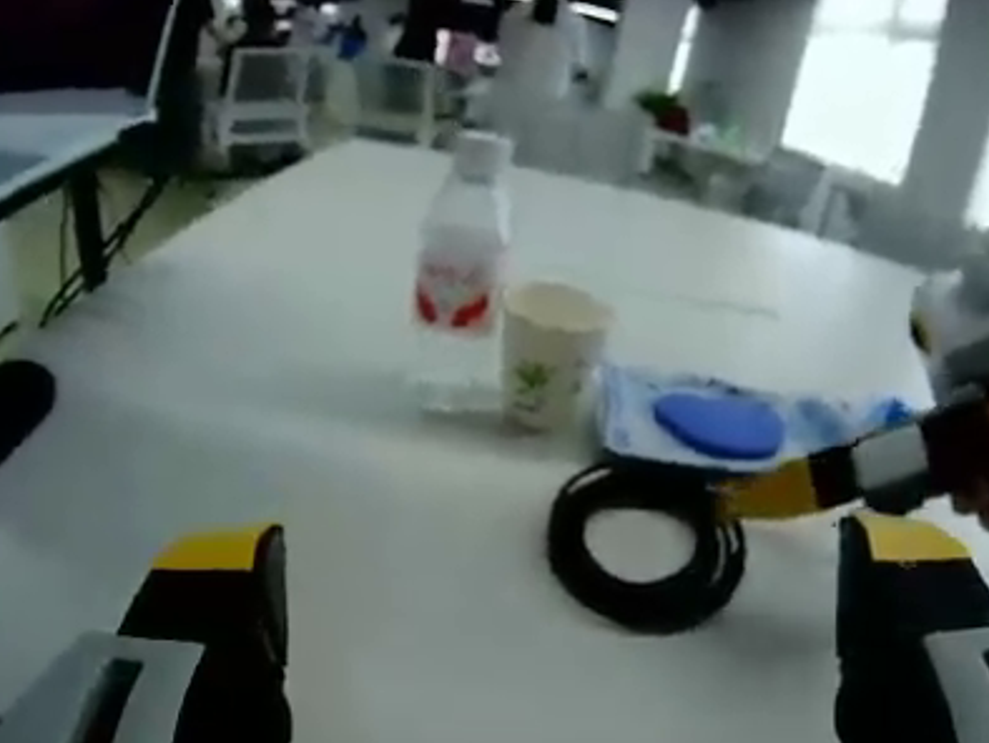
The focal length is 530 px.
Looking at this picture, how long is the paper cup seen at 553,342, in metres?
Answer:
I'd say 0.098 metres.
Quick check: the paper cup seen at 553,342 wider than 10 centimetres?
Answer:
No
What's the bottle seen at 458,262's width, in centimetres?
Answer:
Close to 5.0 centimetres.
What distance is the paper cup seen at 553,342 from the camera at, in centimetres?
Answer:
About 31.6 centimetres.
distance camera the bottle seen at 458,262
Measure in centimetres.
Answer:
Close to 30.2 centimetres.
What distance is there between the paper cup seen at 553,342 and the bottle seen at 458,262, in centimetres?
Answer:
The distance is about 7.3 centimetres.
